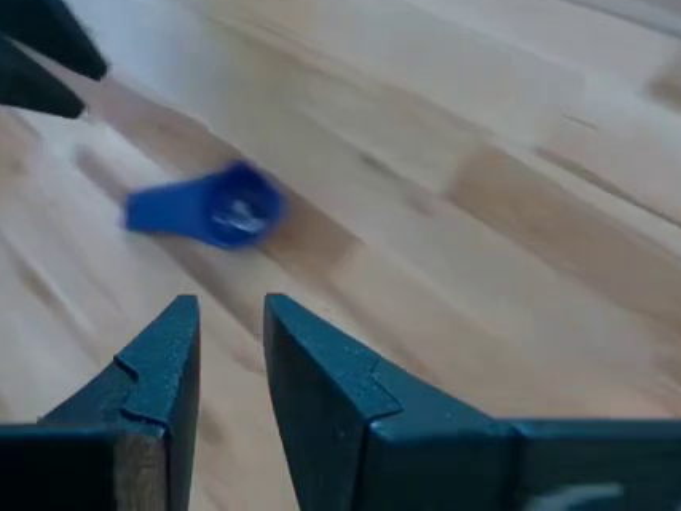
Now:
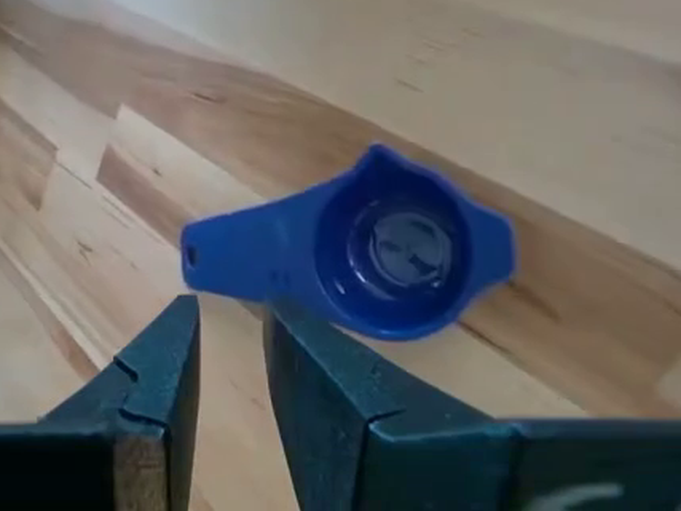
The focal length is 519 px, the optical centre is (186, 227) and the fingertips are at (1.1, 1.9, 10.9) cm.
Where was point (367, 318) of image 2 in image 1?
[218, 239]
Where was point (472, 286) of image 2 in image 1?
[267, 229]
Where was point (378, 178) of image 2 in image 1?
[236, 175]
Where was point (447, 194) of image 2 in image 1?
[267, 187]
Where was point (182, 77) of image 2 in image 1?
[142, 110]
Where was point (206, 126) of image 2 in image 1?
[152, 141]
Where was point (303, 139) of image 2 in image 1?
[203, 153]
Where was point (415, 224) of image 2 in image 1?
[250, 202]
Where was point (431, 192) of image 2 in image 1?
[258, 185]
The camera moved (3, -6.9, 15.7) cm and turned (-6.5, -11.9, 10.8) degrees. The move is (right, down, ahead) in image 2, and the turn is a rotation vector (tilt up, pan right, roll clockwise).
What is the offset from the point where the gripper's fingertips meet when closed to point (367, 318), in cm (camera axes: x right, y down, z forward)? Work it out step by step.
In image 1: (218, 239)
Lens distortion: small
With the camera's turn undone = (218, 239) rotated by (6.5, 11.9, -10.8) degrees = (325, 163)
Shift in y = 163 − 318 = -155 px
Pixels from centre = 163 − 227 = -64 px
Depth = (focal length × move down − pixels from centre × move ahead) ÷ shift = (519 × (-6.9) − (-64) × 15.7) ÷ (-155) = (-3581.1 − (-1004.8)) ÷ (-155) = -2576.3 ÷ (-155) = 16.6 cm
Right of the camera = (x − centre x) × depth ÷ focal length = (367 − 186) × 16.6 ÷ 519 = 5.8 cm
Down from the camera = (y − centre y) × depth ÷ focal length = (318 − 227) × 16.6 ÷ 519 = 2.9 cm
Offset = (right, down, depth) − fingertips = (5.8, 2.9, 16.6) − (1.1, 1.9, 10.9) = (4.7, 1.0, 5.7) cm
If I closed now, would that point be between the fingertips? no
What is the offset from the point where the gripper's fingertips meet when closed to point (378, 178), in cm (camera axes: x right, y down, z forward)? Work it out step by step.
In image 1: (236, 175)
Lens distortion: small
With the camera's turn undone = (236, 175) rotated by (6.5, 11.9, -10.8) degrees = (333, 92)
Shift in y = 92 − 178 = -86 px
Pixels from centre = 92 − 227 = -135 px
Depth = (focal length × move down − pixels from centre × move ahead) ÷ shift = (519 × (-6.9) − (-135) × 15.7) ÷ (-86) = (-3581.1 − (-2119.5)) ÷ (-86) = -1461.6 ÷ (-86) = 17.0 cm
Right of the camera = (x − centre x) × depth ÷ focal length = (378 − 186) × 17.0 ÷ 519 = 6.3 cm
Down from the camera = (y − centre y) × depth ÷ focal length = (178 − 227) × 17.0 ÷ 519 = -1.6 cm
Offset = (right, down, depth) − fingertips = (6.3, -1.6, 17.0) − (1.1, 1.9, 10.9) = (5.2, -3.5, 6.1) cm
If I closed now, would that point be between the fingertips? no
